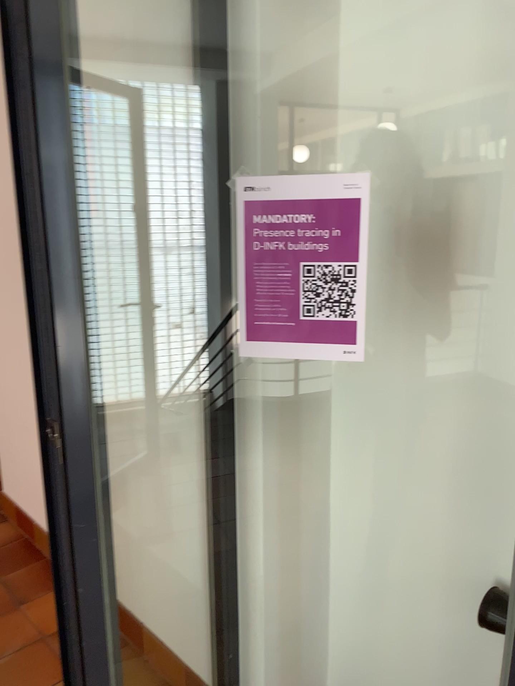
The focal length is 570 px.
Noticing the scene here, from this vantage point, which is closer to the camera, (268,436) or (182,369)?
(268,436)

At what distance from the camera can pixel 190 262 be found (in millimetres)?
1545

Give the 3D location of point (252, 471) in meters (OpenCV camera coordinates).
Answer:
(-0.01, 0.35, 1.46)

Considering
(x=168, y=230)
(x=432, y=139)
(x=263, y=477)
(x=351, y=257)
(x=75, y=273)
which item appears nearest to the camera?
(x=351, y=257)

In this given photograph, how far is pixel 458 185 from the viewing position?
4.10 feet

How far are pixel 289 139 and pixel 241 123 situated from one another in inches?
6.3

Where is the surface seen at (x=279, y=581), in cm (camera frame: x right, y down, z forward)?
(6, 70, 162)

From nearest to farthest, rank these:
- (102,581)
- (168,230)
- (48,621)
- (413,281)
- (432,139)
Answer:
(102,581), (432,139), (413,281), (168,230), (48,621)

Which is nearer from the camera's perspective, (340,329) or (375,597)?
(340,329)

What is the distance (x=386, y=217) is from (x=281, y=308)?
590 mm

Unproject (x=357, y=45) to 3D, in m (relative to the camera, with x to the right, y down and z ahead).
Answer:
(0.24, -0.70, 1.38)

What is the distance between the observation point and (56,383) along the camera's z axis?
106cm

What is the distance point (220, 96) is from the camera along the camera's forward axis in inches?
52.1

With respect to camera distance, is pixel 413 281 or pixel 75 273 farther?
pixel 413 281

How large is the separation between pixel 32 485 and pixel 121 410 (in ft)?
4.26

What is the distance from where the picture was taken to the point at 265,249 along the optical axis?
919 mm

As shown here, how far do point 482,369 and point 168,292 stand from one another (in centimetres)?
87

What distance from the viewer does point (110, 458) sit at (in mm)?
2023

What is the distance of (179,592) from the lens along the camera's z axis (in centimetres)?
186

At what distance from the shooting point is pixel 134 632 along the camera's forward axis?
215cm

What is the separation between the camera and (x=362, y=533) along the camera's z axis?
1605mm

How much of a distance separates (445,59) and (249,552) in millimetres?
1275

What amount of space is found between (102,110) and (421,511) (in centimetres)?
149
